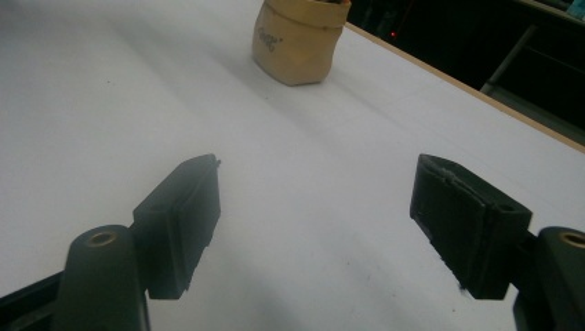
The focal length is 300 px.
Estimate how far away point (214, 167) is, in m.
0.092
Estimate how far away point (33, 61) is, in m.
0.220
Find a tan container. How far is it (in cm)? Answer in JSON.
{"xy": [300, 24], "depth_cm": 24.8}
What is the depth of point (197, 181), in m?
0.080
